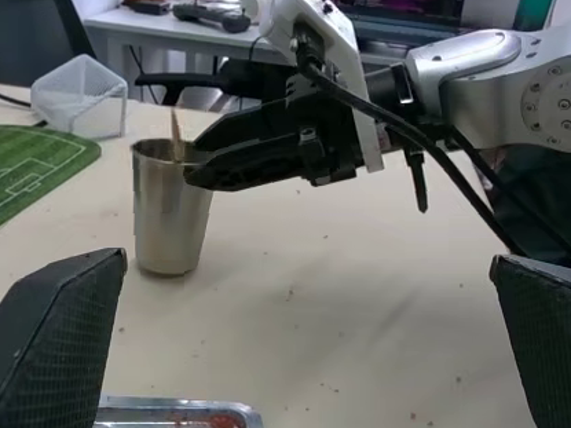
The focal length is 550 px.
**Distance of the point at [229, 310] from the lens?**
352 millimetres

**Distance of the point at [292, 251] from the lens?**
426 millimetres

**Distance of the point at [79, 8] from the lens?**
1328 millimetres

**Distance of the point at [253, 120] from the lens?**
324 millimetres

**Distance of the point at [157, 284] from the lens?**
369 millimetres

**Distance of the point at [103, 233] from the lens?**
422 millimetres

